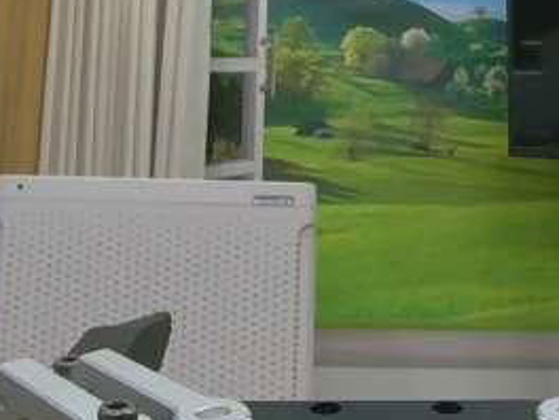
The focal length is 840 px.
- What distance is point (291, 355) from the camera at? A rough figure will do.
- Point (291, 355) sits about 1.4 m away.
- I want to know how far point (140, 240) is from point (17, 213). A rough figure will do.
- Approximately 0.2 m.
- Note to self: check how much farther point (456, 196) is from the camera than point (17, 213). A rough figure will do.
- Point (456, 196) sits 0.5 m further back.
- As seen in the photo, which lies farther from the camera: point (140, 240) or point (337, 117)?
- point (337, 117)
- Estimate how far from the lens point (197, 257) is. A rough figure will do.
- I'd say 1.4 m.
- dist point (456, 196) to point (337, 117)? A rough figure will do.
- Looks like 0.3 m.
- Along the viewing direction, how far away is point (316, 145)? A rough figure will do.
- It's 2.0 m away.
